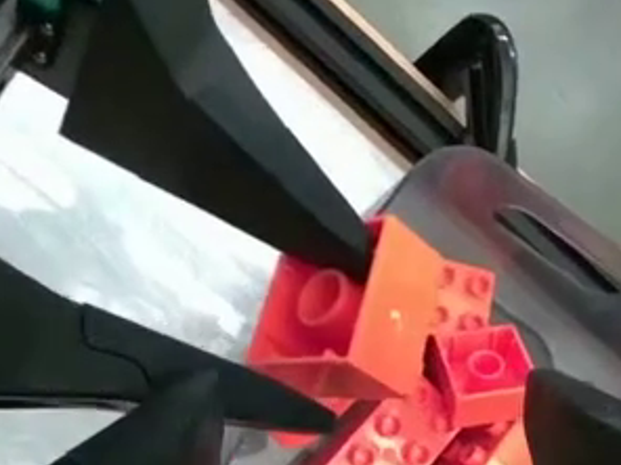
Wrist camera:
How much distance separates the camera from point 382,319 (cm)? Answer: About 13.3 centimetres from the camera.
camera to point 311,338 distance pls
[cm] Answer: Maybe 14.0 centimetres.
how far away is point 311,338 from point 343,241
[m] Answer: My estimate is 0.022 metres.
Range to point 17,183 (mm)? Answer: I'd say 258 millimetres.
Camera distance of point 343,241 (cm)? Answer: The camera is 13.4 centimetres from point 343,241.
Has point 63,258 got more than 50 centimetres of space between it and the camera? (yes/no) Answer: no
